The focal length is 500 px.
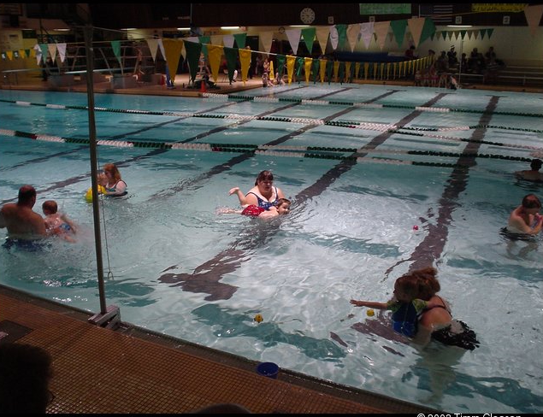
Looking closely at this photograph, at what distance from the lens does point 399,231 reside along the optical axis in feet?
21.3

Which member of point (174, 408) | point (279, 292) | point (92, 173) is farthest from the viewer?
point (279, 292)

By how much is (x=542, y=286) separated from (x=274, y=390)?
3.61 meters

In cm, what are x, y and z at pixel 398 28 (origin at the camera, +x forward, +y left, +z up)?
(1378, -354, 500)

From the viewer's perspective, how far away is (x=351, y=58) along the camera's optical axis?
90.0ft

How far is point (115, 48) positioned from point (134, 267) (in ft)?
32.7

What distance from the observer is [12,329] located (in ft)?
10.8

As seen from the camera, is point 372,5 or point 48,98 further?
point 372,5

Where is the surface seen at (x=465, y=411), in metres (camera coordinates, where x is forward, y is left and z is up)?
(3.33, -1.30, -1.36)

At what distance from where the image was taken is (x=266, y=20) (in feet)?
90.7

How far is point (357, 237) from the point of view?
20.8ft

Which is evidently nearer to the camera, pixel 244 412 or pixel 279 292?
pixel 244 412

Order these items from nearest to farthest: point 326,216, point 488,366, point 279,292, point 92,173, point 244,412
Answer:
1. point 244,412
2. point 92,173
3. point 488,366
4. point 279,292
5. point 326,216

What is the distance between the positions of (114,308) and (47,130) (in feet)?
37.2

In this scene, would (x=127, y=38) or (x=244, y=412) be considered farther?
(x=127, y=38)

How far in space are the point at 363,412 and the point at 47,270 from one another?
4089 millimetres

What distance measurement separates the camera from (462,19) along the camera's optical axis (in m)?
23.3

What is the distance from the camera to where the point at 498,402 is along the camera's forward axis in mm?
3443

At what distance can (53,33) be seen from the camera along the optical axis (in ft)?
100

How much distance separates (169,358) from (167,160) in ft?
24.7

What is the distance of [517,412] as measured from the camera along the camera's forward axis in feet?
11.0

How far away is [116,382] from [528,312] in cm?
370

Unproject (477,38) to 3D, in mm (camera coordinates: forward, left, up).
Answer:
(25493, -10595, 8771)
